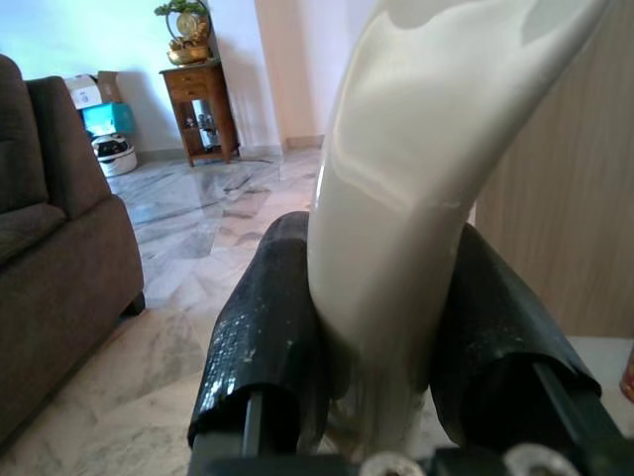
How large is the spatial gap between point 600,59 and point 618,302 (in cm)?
60.3

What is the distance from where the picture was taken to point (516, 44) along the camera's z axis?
7.2cm

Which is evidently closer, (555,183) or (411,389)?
(411,389)

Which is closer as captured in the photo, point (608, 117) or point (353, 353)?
point (353, 353)

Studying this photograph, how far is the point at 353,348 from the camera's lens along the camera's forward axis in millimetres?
67

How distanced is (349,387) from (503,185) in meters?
0.990

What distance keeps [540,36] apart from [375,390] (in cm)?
6.7

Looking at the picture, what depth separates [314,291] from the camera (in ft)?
0.227

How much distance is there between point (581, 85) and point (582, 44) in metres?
0.955

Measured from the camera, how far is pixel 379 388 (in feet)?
0.227

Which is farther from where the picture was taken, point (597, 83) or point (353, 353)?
point (597, 83)

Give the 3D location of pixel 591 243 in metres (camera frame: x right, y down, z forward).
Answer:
(0.660, 0.026, 0.966)

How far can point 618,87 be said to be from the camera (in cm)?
82.9

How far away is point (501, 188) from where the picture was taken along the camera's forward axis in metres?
0.954

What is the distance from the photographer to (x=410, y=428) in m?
0.081

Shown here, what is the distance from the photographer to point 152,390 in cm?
116.9

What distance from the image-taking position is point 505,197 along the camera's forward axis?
0.961 m

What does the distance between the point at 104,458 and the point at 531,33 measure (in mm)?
1234

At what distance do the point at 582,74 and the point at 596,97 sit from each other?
0.057 metres

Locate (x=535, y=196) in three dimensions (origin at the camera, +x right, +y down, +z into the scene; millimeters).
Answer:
(512, -84, 944)

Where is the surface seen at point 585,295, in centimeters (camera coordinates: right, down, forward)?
(69.2, 16.1, 103.6)
